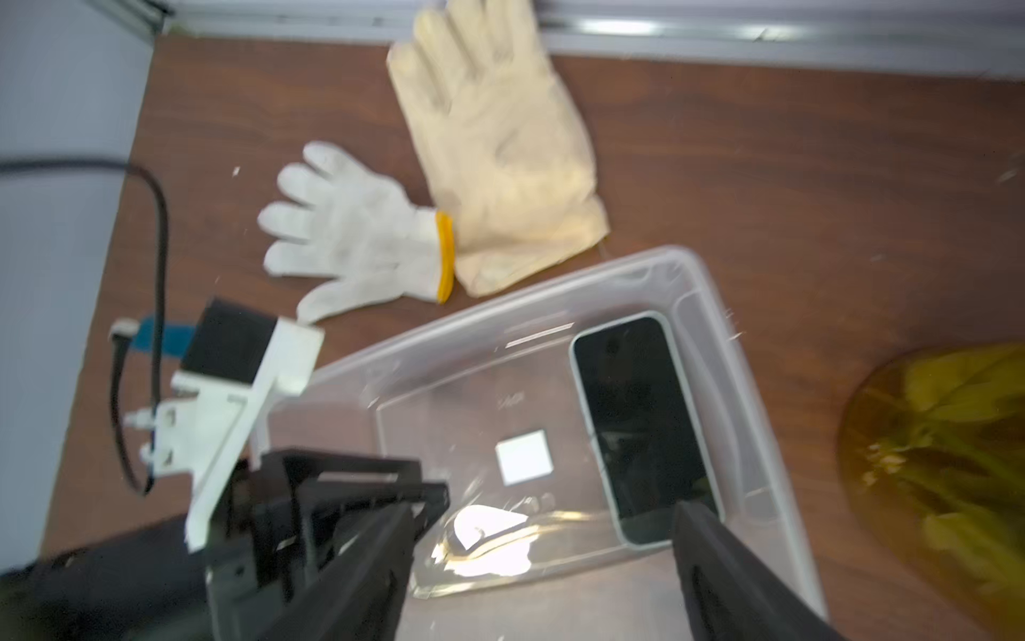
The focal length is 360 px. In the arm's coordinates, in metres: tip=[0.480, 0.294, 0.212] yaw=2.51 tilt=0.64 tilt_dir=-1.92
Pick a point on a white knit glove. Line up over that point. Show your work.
White knit glove: at (348, 232)
Where the gripper would land: (567, 429)
Error right in the image ≈ -0.201 m
Error up in the image ≈ 0.161 m
Image right, in the arm's axes = (cos(yaw), sin(yaw)) = (cos(2.51), sin(2.51)) = (-0.807, 0.590)
Image up, in the arm's axes = (-sin(yaw), cos(yaw)) = (-0.590, -0.807)
Move = error right * image right + error up * image up = -0.201 * (-0.807, 0.590) + 0.161 * (-0.590, -0.807) = (0.067, -0.249) m
New position = tip + move = (0.480, 0.294) + (0.067, -0.249) = (0.547, 0.045) m
Distance to move = sqrt(0.067^2 + (-0.249)^2) = 0.258 m
Lined up before moving (within 0.02 m)? 0.258 >= 0.02, so no
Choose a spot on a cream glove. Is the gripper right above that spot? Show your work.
Cream glove: at (499, 143)
Where the gripper would land: (567, 429)
Error right in the image ≈ -0.052 m
Error up in the image ≈ 0.215 m
Image right, in the arm's axes = (cos(yaw), sin(yaw)) = (cos(2.51), sin(2.51)) = (-0.807, 0.590)
Image up, in the arm's axes = (-sin(yaw), cos(yaw)) = (-0.590, -0.807)
Move = error right * image right + error up * image up = -0.052 * (-0.807, 0.590) + 0.215 * (-0.590, -0.807) = (-0.085, -0.204) m
New position = tip + move = (0.480, 0.294) + (-0.085, -0.204) = (0.395, 0.090) m
Distance to move = sqrt((-0.085)^2 + (-0.204)^2) = 0.221 m
Lined up (within 0.02 m)? 0.221 >= 0.02, so no
